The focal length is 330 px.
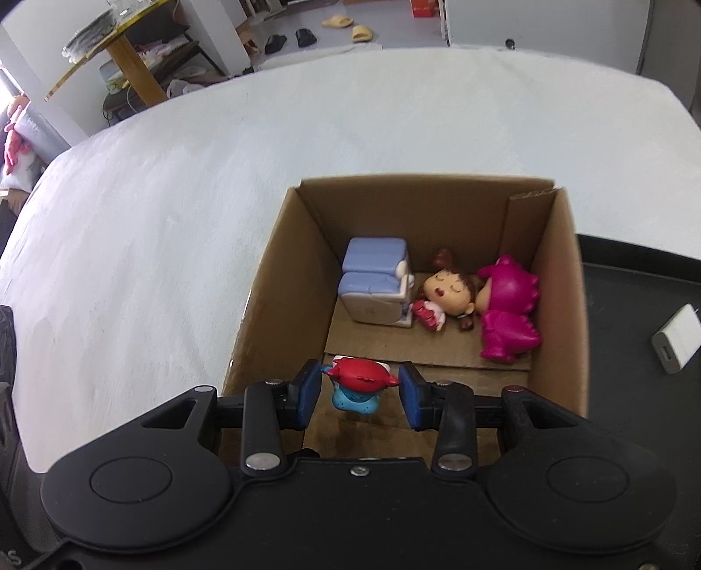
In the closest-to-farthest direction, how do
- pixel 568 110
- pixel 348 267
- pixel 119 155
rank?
pixel 348 267 → pixel 568 110 → pixel 119 155

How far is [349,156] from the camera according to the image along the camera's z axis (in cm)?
33.3

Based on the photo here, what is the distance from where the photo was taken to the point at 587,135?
0.279 metres

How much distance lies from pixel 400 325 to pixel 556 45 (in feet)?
5.020

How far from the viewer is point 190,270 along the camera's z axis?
1.034 feet

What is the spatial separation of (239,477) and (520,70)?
20.73 inches

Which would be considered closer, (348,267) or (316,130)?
(348,267)

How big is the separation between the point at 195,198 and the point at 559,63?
571mm

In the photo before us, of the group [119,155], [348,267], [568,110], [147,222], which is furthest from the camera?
[119,155]

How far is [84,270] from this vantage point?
384 millimetres

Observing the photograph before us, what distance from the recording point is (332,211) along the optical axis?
201 millimetres

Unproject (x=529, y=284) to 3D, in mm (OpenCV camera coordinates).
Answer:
(105, -4, 184)

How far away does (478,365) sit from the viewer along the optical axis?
0.204 metres

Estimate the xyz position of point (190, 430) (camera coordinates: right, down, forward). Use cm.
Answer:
(-4.0, 3.3, 6.5)

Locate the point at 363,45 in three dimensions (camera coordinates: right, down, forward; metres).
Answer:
(0.024, -1.223, 1.303)

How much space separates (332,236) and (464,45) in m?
1.450

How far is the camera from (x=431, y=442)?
0.621ft

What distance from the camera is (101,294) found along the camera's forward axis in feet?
1.135

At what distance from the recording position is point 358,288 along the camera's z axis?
0.651 feet

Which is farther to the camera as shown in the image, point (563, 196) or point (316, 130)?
point (316, 130)

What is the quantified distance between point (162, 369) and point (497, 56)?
0.600 metres

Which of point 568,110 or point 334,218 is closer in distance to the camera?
point 334,218

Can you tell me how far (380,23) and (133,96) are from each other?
1.404 meters
